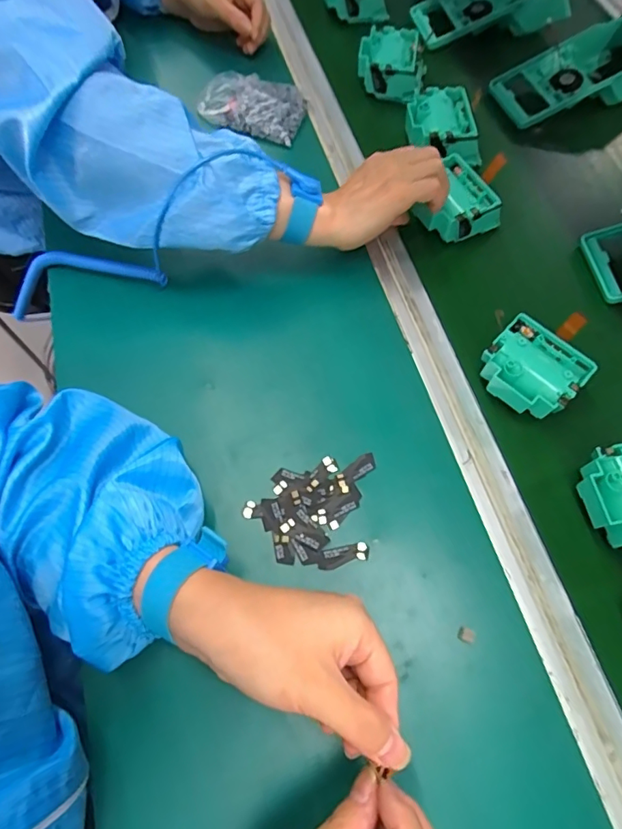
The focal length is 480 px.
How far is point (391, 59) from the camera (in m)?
0.554
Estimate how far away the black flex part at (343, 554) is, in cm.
35.1
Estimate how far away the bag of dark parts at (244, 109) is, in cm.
55.4
